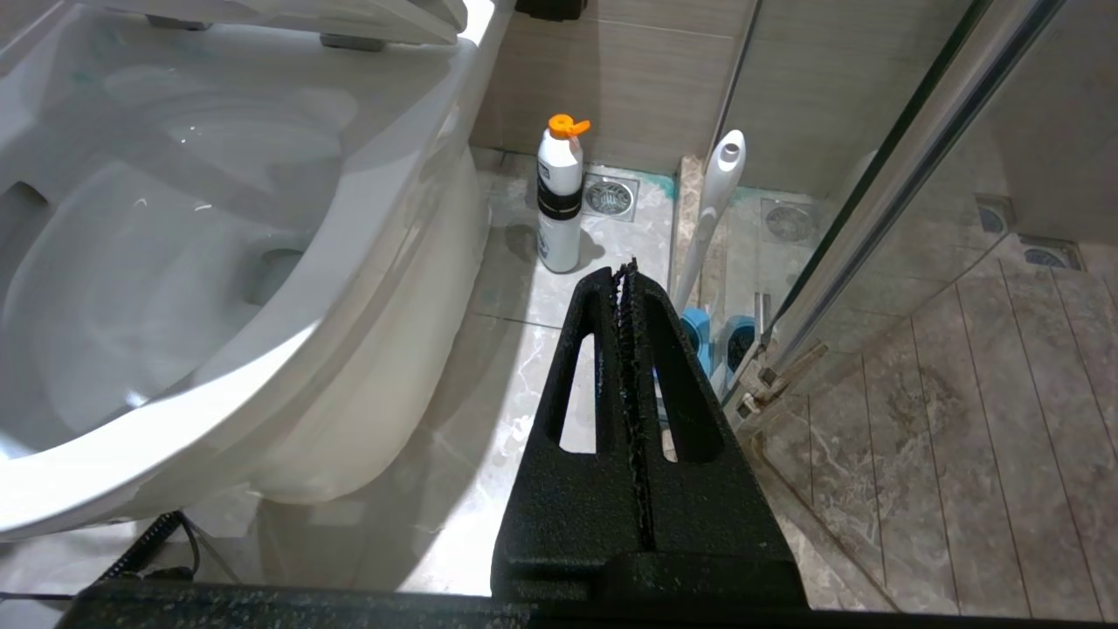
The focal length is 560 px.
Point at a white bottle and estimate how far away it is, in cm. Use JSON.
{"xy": [561, 149], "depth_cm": 72.4}
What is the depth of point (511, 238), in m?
0.95
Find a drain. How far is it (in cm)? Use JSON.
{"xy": [607, 195], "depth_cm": 101.3}
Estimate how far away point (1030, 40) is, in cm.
21.5
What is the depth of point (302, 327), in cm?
38.2
